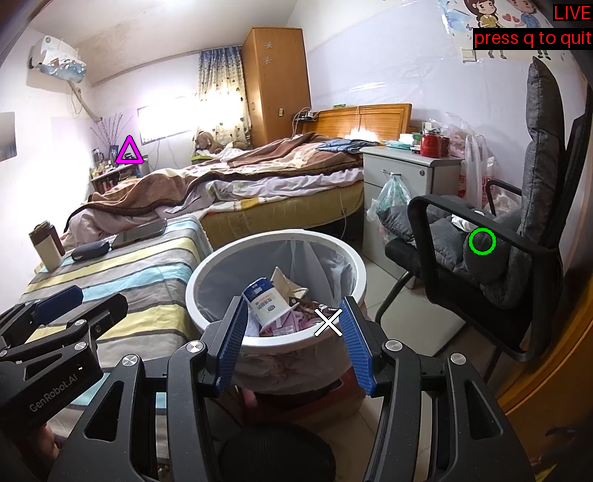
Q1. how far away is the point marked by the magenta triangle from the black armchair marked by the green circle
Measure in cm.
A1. Roughly 336.8 centimeters.

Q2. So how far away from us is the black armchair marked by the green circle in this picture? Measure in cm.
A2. Roughly 29.2 centimeters.

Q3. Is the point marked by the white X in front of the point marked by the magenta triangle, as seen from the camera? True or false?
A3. True.

